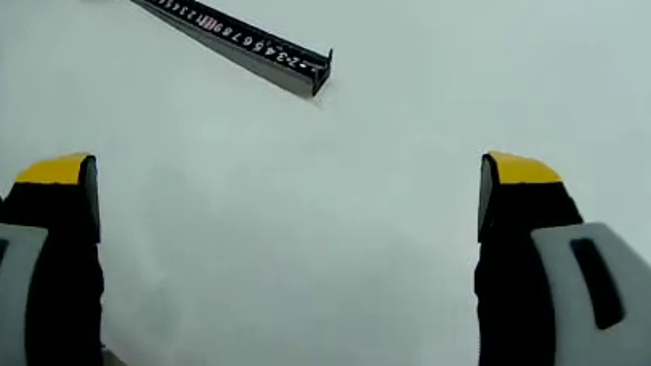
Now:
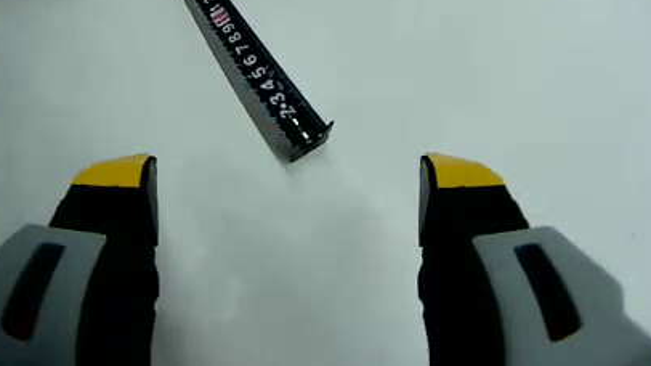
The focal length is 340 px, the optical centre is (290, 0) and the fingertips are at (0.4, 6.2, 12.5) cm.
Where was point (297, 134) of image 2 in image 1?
[309, 71]
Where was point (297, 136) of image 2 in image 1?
[310, 72]
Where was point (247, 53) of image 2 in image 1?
[243, 38]
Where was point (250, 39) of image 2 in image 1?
[240, 27]
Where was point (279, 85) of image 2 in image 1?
[279, 48]
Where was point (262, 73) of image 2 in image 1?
[261, 45]
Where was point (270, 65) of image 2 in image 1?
[264, 38]
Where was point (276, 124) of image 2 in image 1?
[293, 72]
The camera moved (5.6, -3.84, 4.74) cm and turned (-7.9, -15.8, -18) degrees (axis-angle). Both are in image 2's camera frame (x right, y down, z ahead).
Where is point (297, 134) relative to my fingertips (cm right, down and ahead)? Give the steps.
Same point in image 1: (309, 71)
Lens distortion: small
Without the rotation = (309, 71) rotated by (7.9, 15.8, 18) degrees = (387, 43)
Parallax in y = 43 - 134 = -91 px
Pixels from centre = 43 - 0 = 43 px
Depth = (focal length · move down - pixels from centre · move ahead) / parallax = (340 · (-3.84) - 43 · 4.74) / (-91) = (-1305.6 - 203.82) / (-91) = -1509.42 / (-91) = 16.6 cm
Right of the camera ≈ 0.4 cm
Down from the camera ≈ 6.9 cm
From the fingertips = (right, down, depth) - fingertips = (0.4, 6.9, 16.6) - (0.4, 6.2, 12.5) = (0.0, 0.7, 4.1) cm
Between the fingers? no
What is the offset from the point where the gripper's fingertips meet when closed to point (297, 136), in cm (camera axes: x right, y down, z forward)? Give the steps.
Same point in image 1: (310, 72)
Lens distortion: small
Without the rotation = (310, 72) rotated by (7.9, 15.8, 18) degrees = (388, 44)
Parallax in y = 44 - 136 = -92 px
Pixels from centre = 44 - 0 = 44 px
Depth = (focal length · move down - pixels from centre · move ahead) / parallax = (340 · (-3.84) - 44 · 4.74) / (-92) = (-1305.6 - 208.56) / (-92) = -1514.16 / (-92) = 16.5 cm
Right of the camera ≈ 0.4 cm
Down from the camera ≈ 6.9 cm
From the fingertips = (right, down, depth) - fingertips = (0.4, 6.9, 16.5) - (0.4, 6.2, 12.5) = (0.0, 0.7, 4.0) cm
Between the fingers? no
